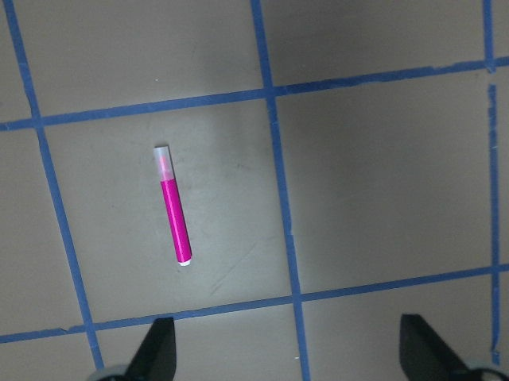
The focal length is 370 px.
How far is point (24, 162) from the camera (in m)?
0.39
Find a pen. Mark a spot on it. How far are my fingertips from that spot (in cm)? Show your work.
Where the fingertips would meet: pixel (285, 324), depth: about 16.0 cm
Pen: pixel (161, 152), depth: about 38.7 cm
Ahead = object depth - fingertip depth = 38.7 - 16.0 = 22.7 cm
Right of the fingertips: about -11.2 cm
Down from the fingertips: about -9.9 cm
Straight-line distance = sqrt(ahead^2 + right^2 + down^2) = sqrt(22.7^2 + (-11.2)^2 + (-9.9)^2) = 27.2 cm
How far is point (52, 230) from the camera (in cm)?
40.2
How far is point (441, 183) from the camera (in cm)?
41.7
